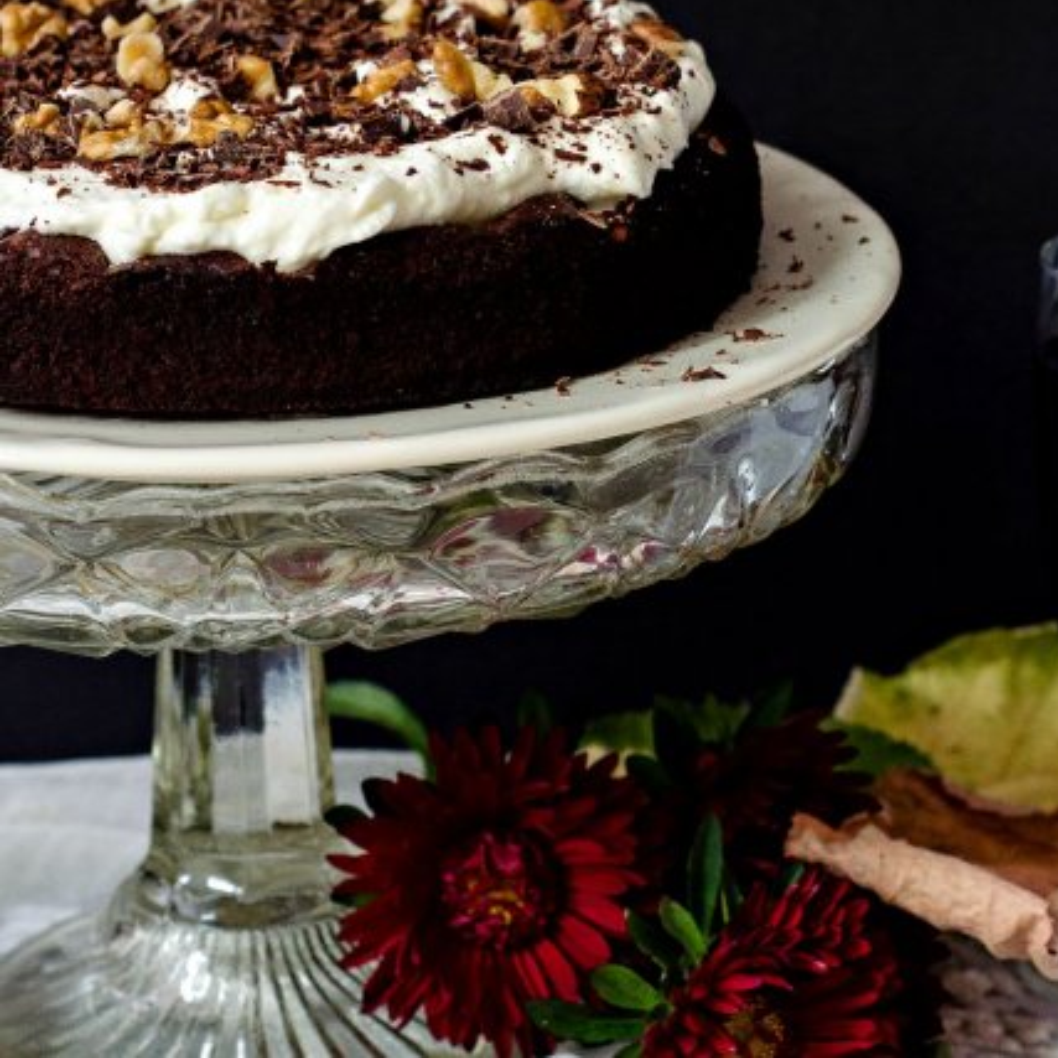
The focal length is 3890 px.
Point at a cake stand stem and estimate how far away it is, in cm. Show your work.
Location: (239, 791)
Opposite edges: (229, 927), (249, 652)
Span in the image = √((249 − 229)² + (927 − 652)²) = 276 px
Physical span ≈ 6.1 cm
Depth = focal length × physical span ÷ span in the image = 3890 × 6.1 ÷ 276 = 86.0 cm
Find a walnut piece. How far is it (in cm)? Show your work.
Location: (122, 139)
Opposite edges: (78, 149), (164, 130)
Span in the image = √((164 − 78)² + (149 − 130)²) = 88 px
Physical span ≈ 1.7 cm
Depth = focal length × physical span ÷ span in the image = 3890 × 1.7 ÷ 88 = 75.1 cm
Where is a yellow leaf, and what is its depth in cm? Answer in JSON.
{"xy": [1041, 729], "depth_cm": 95.3}
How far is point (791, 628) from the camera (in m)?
1.044
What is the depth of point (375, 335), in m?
0.733
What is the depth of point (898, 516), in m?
1.028
